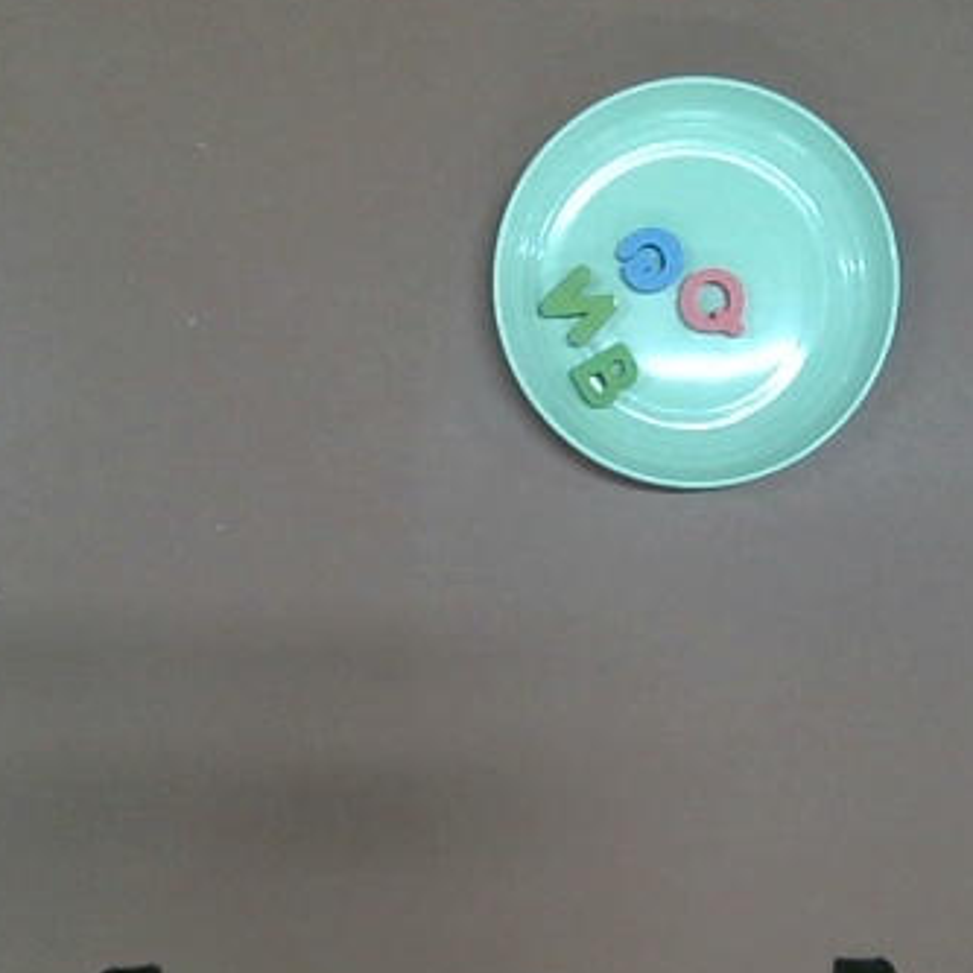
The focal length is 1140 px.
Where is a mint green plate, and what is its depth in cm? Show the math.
Position in the image: (699, 387)
Edge pixels: (552, 426), (841, 137)
Apparent size = √((841 - 552)² + (426 - 137)²) = 409 px
Physical size ≈ 19.7 cm
Depth = focal length × physical size / apparent size = 1140 × 19.7 / 409 = 54.9 cm
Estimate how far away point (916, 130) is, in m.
0.57
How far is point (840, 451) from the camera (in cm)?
57.5
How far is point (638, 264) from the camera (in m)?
0.56
